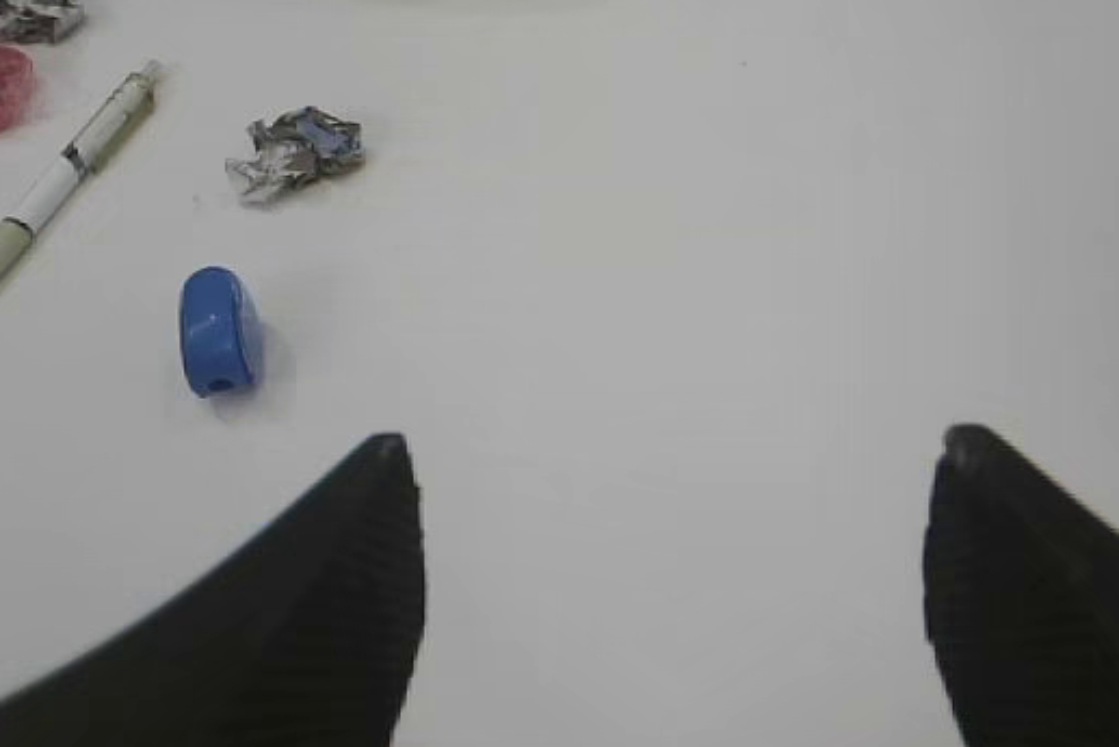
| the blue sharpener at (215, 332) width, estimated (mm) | 28 |
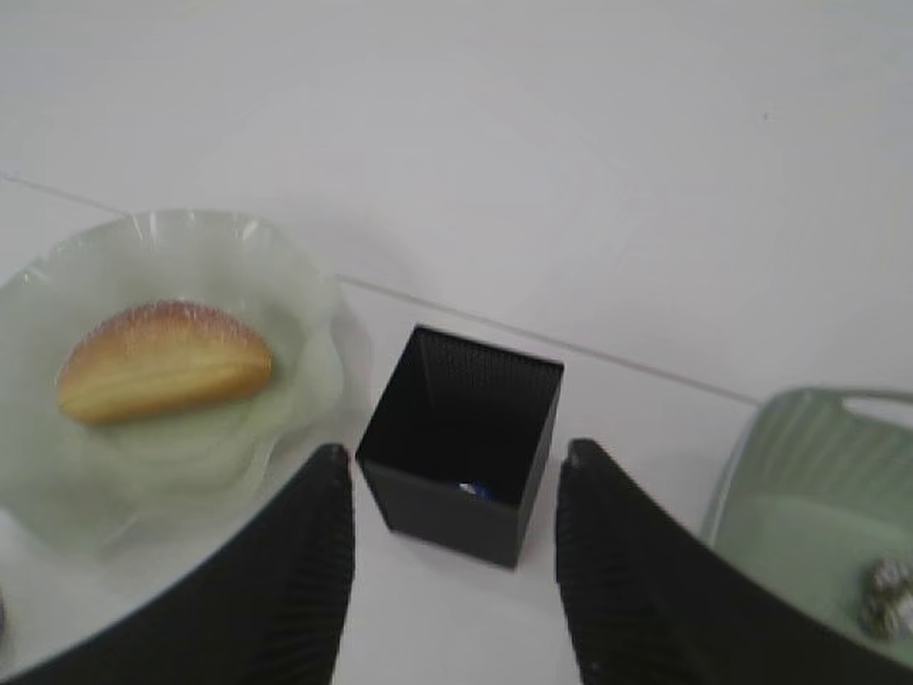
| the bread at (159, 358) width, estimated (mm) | 60 |
